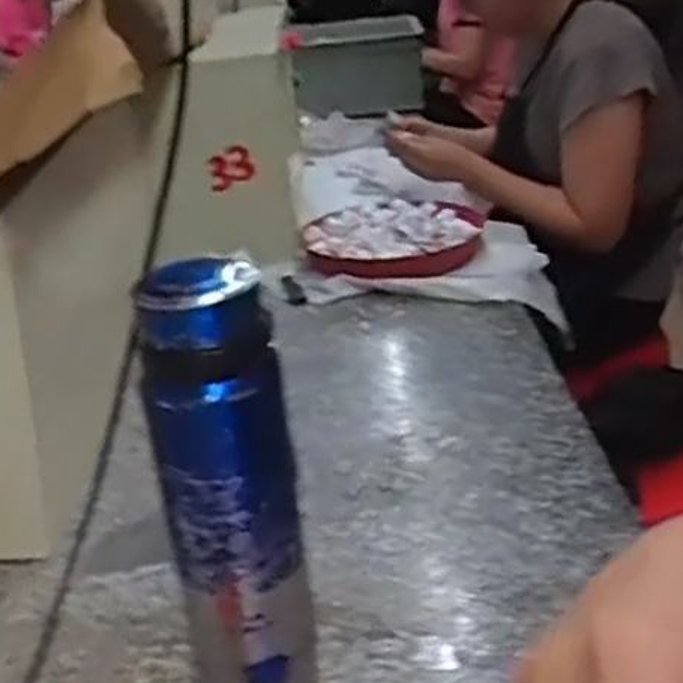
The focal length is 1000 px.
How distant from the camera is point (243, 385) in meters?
0.526

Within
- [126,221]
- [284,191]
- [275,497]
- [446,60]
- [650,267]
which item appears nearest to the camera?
[275,497]

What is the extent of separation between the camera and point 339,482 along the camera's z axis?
0.838 metres

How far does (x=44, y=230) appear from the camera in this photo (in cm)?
100.5

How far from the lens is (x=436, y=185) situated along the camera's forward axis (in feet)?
4.927

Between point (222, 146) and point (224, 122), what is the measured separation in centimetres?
3.4

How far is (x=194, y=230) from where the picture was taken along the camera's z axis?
1.360m

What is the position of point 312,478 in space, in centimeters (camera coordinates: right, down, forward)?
(-2.4, 11.6, 84.4)

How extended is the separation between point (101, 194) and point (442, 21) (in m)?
1.521

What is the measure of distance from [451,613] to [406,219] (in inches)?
27.80

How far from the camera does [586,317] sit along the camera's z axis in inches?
60.85

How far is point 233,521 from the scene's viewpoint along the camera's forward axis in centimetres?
54.8

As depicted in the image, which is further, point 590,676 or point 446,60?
point 446,60

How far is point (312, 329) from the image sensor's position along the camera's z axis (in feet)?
3.803

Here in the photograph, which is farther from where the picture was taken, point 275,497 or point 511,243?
point 511,243

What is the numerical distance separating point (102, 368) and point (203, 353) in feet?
1.956

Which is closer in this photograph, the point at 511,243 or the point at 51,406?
the point at 51,406

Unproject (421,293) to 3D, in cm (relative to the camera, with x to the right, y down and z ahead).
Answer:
(9.4, -5.7, 118.0)

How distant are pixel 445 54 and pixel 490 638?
2.075 meters

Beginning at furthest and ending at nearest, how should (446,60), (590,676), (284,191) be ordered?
(446,60) → (284,191) → (590,676)

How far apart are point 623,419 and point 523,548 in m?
0.683

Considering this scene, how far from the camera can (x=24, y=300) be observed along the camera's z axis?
1.034m

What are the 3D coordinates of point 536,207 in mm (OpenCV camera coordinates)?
(274, -187, 1409)
